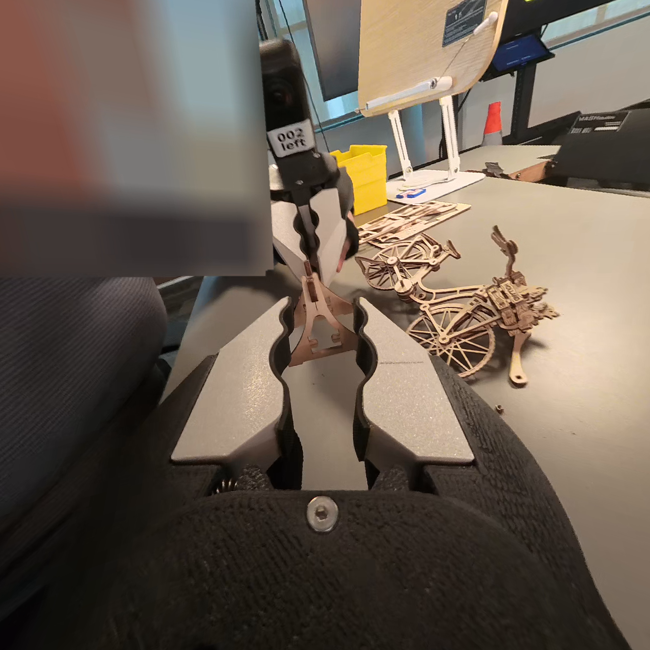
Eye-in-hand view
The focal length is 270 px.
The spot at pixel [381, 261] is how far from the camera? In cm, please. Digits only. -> 29
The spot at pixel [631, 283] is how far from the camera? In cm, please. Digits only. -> 22
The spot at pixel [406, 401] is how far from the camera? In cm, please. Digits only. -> 8
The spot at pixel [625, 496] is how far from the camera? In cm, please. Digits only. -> 12
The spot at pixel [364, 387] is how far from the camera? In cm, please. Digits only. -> 8
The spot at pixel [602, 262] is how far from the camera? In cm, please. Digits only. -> 25
